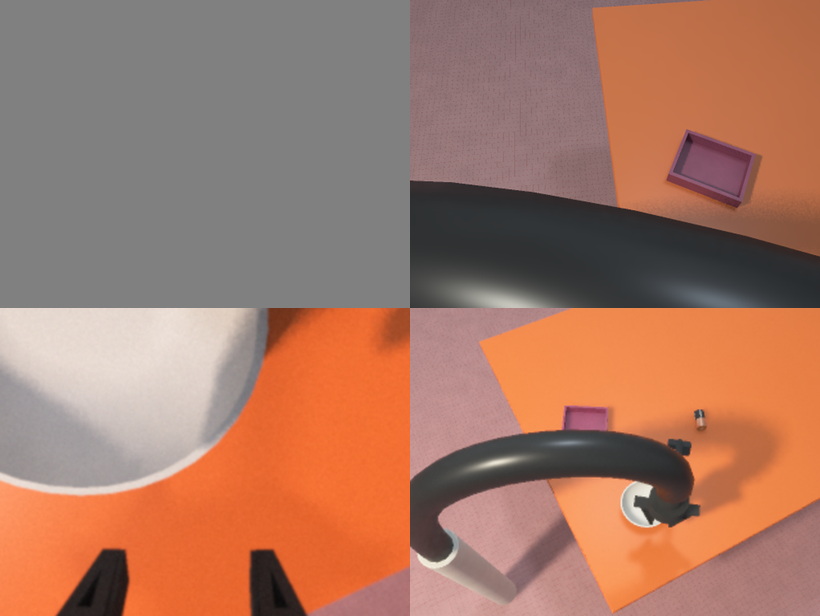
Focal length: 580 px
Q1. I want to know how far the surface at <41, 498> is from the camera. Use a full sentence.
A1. The camera sees the surface at <41, 498> at a depth of 231 mm.

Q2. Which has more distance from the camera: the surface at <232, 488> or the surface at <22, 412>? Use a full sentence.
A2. Measured from the camera, the farther of the surface at <22, 412> and the surface at <232, 488> is the surface at <232, 488>.

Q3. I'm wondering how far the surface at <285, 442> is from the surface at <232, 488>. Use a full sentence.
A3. The distance of the surface at <232, 488> from the surface at <285, 442> is about 29 mm.

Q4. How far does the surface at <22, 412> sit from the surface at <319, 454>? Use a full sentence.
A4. From the surface at <319, 454> to the surface at <22, 412> it is 107 mm.

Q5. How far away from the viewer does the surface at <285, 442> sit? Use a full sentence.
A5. From the look of it, the surface at <285, 442> is 213 mm from the camera.

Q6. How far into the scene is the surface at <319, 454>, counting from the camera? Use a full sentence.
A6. In camera coordinates, the surface at <319, 454> has a depth of 216 mm.

